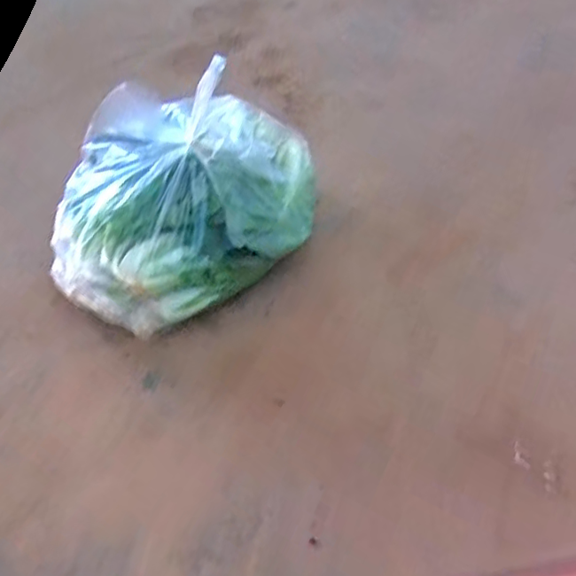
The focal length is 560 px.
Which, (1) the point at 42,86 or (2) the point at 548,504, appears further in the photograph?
(1) the point at 42,86

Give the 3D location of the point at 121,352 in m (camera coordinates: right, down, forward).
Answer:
(-0.232, 0.090, 0.789)

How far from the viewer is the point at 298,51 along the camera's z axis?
122.9cm

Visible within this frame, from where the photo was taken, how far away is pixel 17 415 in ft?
2.470

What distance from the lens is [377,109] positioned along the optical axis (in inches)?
49.02

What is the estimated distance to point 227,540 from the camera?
2.017 ft

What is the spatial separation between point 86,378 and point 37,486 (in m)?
0.149

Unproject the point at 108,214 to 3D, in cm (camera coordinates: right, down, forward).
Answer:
(-22.5, -9.2, 70.7)

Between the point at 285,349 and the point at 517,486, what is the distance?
319mm

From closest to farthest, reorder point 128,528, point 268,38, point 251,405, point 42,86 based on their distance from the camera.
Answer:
point 128,528, point 251,405, point 42,86, point 268,38

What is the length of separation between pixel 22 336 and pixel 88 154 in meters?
0.282

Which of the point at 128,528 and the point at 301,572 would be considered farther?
the point at 128,528

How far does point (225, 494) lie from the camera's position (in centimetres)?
65.3

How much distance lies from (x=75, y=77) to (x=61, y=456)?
4.082 ft

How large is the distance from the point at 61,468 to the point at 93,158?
0.433 m

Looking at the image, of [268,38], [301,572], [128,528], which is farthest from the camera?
[268,38]

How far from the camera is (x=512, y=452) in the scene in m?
0.650

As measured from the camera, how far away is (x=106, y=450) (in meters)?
0.714

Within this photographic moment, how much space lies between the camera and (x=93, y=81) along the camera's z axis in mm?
1606

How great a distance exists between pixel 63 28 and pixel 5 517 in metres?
1.297

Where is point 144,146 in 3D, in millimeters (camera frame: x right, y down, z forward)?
(-202, -200, 798)

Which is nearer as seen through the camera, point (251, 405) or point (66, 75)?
point (251, 405)

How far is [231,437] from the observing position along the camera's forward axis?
2.326ft
